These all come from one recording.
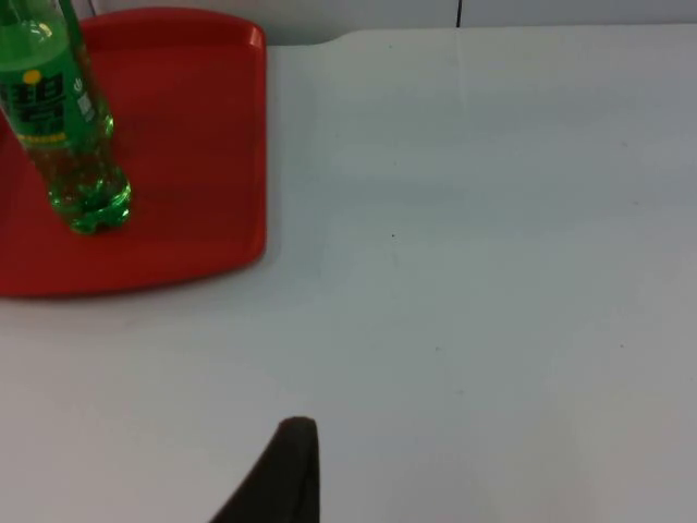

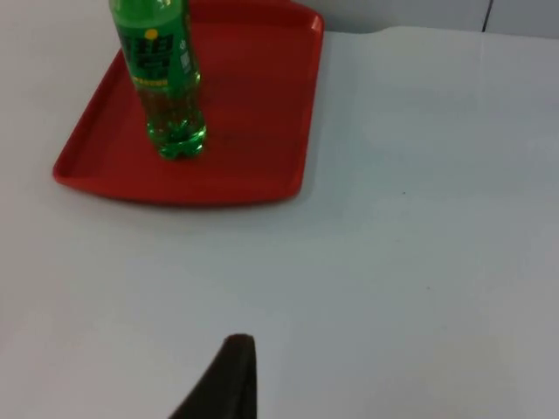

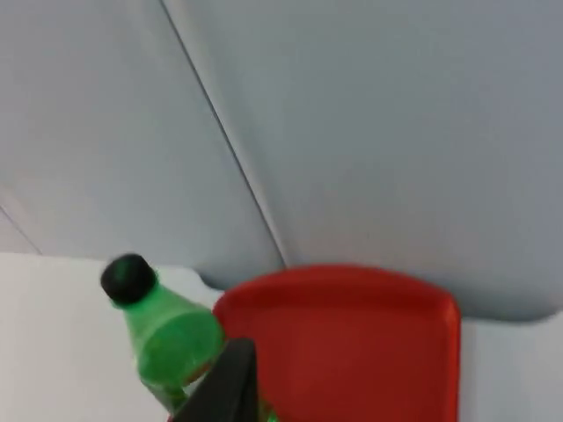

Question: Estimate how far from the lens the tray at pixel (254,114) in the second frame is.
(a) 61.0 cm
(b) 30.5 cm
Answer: (a) 61.0 cm

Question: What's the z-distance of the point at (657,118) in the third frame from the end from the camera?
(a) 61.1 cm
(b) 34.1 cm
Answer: (a) 61.1 cm

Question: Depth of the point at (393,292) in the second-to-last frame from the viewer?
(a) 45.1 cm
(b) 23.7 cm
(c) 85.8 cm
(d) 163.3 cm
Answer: (a) 45.1 cm

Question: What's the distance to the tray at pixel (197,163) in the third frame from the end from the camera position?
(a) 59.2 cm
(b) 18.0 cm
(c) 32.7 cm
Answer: (a) 59.2 cm

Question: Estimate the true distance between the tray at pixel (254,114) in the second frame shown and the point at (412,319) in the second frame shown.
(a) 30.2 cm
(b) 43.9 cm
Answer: (a) 30.2 cm

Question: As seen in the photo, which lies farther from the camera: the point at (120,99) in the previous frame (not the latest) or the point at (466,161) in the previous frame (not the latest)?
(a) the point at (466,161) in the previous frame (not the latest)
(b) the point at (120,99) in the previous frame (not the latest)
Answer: (b) the point at (120,99) in the previous frame (not the latest)

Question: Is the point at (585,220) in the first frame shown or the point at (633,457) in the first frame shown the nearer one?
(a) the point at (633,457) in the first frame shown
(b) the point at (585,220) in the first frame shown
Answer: (a) the point at (633,457) in the first frame shown

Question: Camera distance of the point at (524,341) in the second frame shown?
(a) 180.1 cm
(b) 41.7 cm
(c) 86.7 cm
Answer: (b) 41.7 cm

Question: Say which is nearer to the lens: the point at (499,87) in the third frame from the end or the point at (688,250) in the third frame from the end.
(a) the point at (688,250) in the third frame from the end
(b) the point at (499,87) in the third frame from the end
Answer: (a) the point at (688,250) in the third frame from the end

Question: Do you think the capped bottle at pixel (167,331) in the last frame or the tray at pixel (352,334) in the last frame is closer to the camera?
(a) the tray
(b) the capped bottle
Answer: (b) the capped bottle

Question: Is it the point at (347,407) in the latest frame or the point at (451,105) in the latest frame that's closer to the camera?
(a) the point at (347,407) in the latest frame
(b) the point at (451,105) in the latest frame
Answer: (b) the point at (451,105) in the latest frame

